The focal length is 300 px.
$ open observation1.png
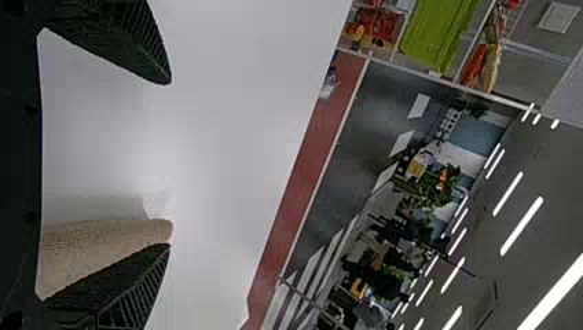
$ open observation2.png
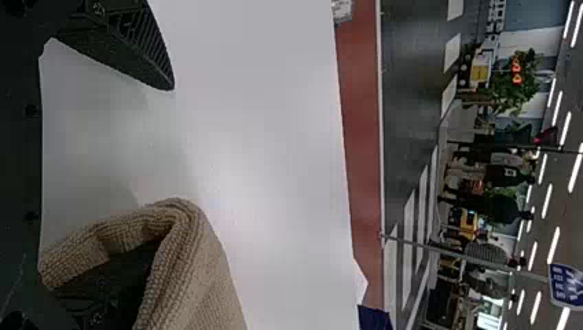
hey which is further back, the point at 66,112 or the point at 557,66 the point at 557,66
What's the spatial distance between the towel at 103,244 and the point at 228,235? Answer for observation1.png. around 24.3 centimetres
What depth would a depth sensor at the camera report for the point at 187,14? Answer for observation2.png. around 19.2 centimetres
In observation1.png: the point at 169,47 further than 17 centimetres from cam yes
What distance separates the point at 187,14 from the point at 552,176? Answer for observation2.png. around 866.7 centimetres
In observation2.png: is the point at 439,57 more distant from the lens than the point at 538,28 no
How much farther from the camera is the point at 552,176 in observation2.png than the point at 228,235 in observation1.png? 608.0 centimetres
